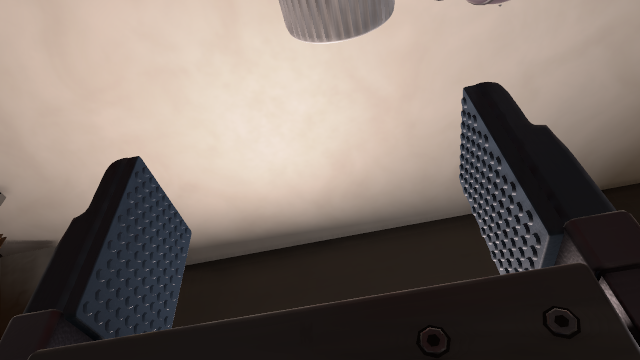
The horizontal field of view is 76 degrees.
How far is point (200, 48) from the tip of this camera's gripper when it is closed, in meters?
1.633

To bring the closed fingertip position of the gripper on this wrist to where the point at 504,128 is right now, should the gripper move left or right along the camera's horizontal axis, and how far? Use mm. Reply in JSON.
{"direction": "right", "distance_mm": 47}

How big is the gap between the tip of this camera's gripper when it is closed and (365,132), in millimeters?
1842

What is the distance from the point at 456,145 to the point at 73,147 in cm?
181.4

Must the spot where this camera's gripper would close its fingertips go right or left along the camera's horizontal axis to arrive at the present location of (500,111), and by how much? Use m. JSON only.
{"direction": "right", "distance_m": 0.048}

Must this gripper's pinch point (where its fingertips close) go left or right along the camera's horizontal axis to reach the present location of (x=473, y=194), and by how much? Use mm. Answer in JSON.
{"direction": "right", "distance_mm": 49}

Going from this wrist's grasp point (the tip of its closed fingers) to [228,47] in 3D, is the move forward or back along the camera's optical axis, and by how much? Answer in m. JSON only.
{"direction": "forward", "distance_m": 1.485}

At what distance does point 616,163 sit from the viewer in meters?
2.195

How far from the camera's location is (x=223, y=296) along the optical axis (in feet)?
7.731

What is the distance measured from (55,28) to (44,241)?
1.352 meters

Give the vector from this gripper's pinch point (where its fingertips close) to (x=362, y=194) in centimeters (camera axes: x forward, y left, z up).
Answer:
(210.6, -23.4, -8.2)

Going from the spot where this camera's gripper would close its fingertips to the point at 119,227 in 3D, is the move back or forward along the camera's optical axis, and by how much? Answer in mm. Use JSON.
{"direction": "back", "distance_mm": 25}

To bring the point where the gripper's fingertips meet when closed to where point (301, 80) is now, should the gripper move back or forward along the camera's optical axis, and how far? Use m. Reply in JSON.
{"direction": "forward", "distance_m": 1.605}

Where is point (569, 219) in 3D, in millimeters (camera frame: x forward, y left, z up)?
(76, -46, -7)

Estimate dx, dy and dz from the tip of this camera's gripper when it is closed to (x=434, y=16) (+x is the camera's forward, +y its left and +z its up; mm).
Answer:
(1451, -442, 623)

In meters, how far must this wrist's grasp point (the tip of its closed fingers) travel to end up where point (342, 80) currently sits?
1.673

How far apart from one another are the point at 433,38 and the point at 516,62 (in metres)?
0.395

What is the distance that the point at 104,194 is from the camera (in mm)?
112

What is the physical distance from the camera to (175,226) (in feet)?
0.448

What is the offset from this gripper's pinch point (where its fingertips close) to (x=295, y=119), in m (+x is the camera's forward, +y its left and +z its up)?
(1.740, 0.108, 0.271)
